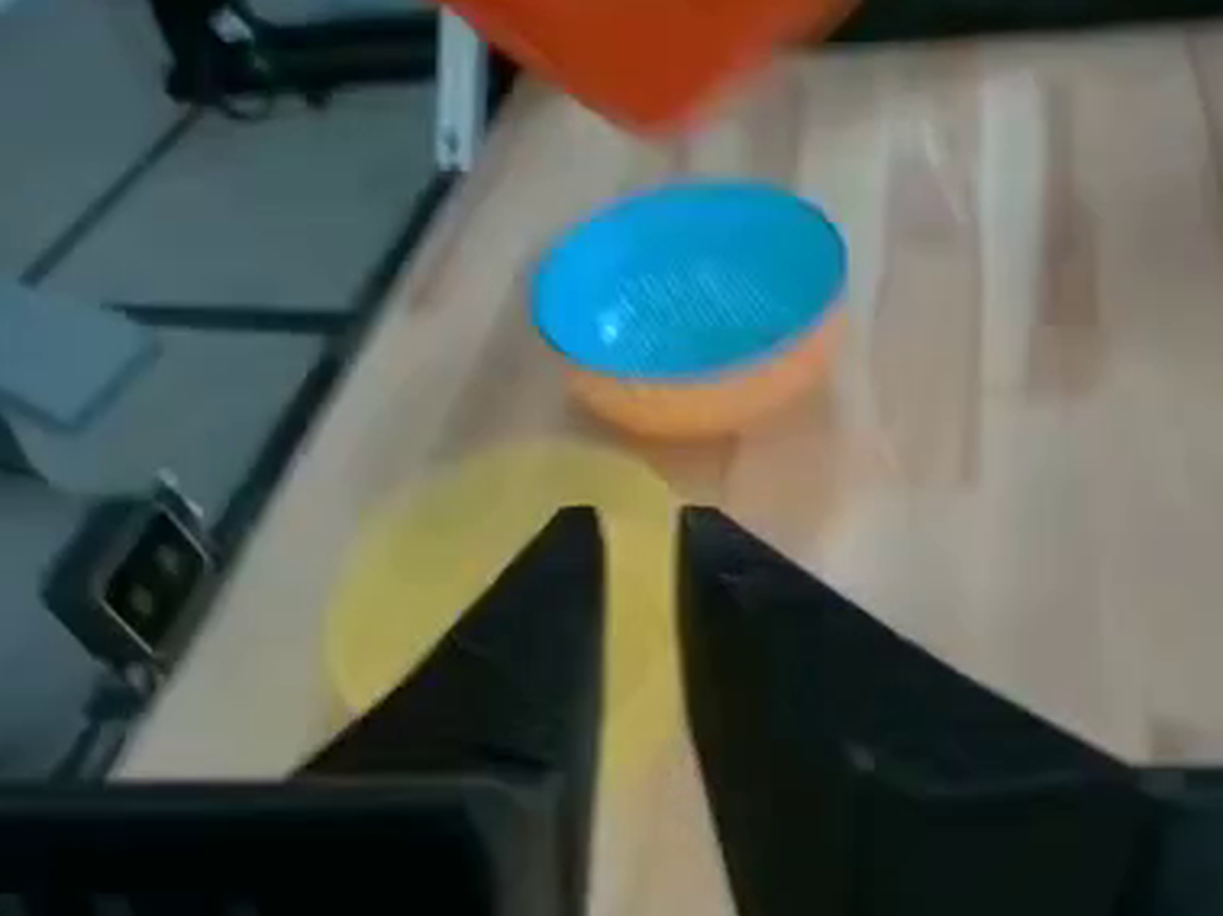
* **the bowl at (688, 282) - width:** 11.5cm.
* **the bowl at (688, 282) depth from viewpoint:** 44.7cm.
